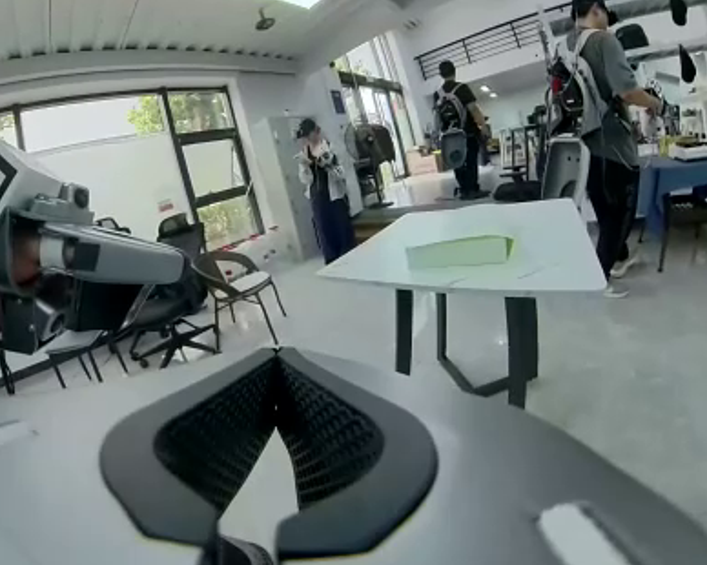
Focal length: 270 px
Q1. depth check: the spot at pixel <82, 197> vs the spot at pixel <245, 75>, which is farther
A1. spot at pixel <245, 75>

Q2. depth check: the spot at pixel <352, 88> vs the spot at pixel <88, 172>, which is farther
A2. spot at pixel <352, 88>

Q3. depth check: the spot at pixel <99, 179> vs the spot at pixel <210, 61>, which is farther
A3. spot at pixel <210, 61>

